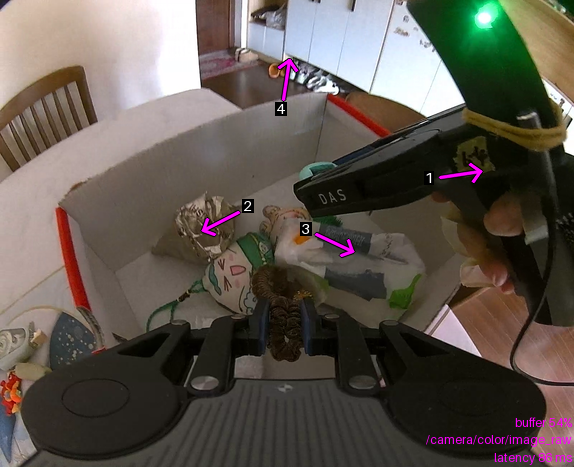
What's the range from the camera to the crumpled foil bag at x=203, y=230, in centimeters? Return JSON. {"estimate_cm": 21.0}
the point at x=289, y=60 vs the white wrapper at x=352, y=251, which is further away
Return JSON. {"estimate": "point at x=289, y=60"}
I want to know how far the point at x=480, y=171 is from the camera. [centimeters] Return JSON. {"estimate_cm": 8.6}
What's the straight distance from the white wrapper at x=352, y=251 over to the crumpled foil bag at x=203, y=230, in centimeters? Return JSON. {"estimate_cm": 11.7}
